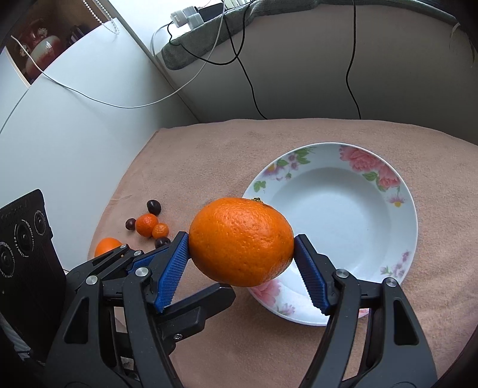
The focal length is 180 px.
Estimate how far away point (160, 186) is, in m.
0.329
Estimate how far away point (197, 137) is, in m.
0.355
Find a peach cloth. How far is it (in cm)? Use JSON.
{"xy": [209, 155], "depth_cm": 30.4}
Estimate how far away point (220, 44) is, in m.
0.309
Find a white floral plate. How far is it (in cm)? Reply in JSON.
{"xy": [344, 215], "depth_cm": 16.3}
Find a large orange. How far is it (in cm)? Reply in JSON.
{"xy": [241, 242], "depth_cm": 9.4}
